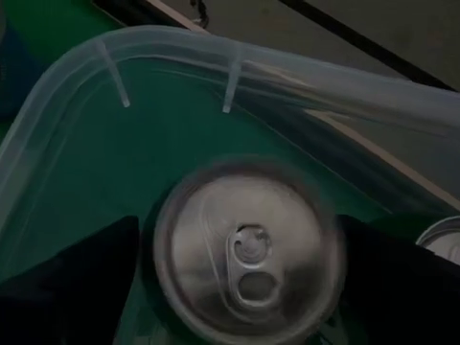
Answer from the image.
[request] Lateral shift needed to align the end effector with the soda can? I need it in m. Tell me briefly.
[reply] Looks like 0.002 m to the right.
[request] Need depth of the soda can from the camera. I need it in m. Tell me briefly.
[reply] The camera is 0.081 m from the soda can.
